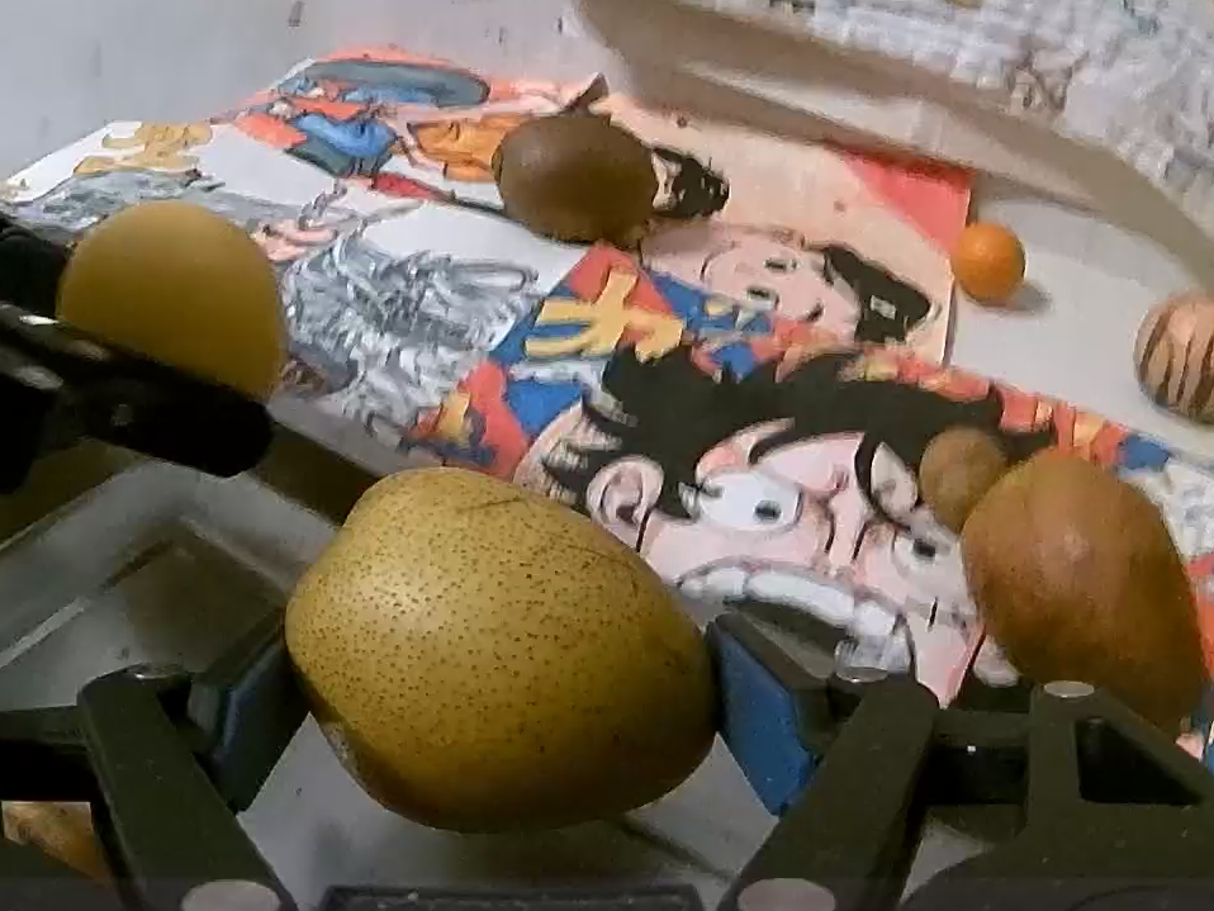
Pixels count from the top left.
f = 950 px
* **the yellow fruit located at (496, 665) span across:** 5.6 cm.
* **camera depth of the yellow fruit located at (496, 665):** 11.1 cm.
